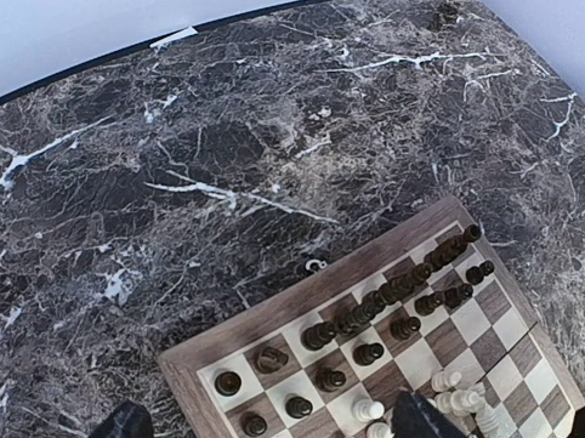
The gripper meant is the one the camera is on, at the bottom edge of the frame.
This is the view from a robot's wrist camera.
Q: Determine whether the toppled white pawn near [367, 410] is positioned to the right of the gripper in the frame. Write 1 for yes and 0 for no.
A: 1
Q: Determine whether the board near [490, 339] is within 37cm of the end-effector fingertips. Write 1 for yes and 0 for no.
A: 1
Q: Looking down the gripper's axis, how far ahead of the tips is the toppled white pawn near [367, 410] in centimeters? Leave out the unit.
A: 10.7
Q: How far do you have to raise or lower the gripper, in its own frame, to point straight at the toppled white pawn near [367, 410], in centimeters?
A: 14.1 down
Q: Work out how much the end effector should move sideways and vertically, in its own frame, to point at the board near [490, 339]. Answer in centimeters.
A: 18.2 right and 13.5 down
